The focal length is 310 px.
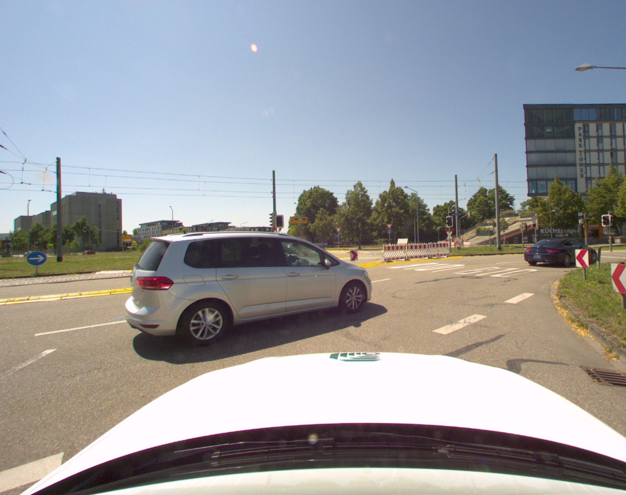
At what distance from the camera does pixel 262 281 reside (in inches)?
207

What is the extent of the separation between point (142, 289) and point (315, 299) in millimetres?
2733

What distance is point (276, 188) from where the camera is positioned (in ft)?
109

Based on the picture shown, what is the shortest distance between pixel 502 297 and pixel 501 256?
1632 centimetres

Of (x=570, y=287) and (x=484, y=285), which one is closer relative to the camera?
(x=570, y=287)

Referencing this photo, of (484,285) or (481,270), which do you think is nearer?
(484,285)

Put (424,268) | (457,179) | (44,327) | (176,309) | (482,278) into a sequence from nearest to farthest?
(176,309) < (44,327) < (482,278) < (424,268) < (457,179)

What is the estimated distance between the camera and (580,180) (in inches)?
2282

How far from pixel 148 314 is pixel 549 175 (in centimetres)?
7617

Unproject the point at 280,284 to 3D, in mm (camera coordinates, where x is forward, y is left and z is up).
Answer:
(5402, 520, -618)

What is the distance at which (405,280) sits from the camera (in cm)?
1046

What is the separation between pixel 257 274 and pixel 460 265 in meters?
13.1

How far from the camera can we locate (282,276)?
17.9 feet

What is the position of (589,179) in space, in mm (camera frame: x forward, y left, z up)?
(57441, -57566, 13874)

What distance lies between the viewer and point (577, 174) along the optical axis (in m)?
58.0

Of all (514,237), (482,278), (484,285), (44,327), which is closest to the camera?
(44,327)

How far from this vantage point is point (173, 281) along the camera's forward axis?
14.8ft

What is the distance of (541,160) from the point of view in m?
58.4

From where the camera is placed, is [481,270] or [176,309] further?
[481,270]

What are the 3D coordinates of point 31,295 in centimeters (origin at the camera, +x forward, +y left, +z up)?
(997, 790, -131)

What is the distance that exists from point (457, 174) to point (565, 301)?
31.6 meters

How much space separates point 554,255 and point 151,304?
15.8 meters

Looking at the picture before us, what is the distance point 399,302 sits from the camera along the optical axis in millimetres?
7007
